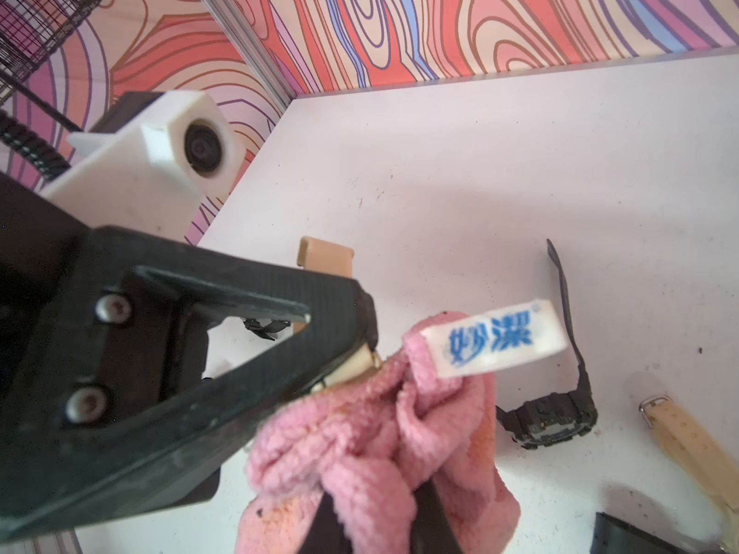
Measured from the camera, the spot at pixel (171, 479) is 8 cm away.
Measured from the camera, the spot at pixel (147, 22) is 50 cm away.
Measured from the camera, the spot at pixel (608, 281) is 24 cm away.
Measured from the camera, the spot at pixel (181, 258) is 9 cm away.
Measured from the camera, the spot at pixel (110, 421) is 7 cm away.
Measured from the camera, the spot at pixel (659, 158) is 26 cm away.
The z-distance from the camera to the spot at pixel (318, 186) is 47 cm.
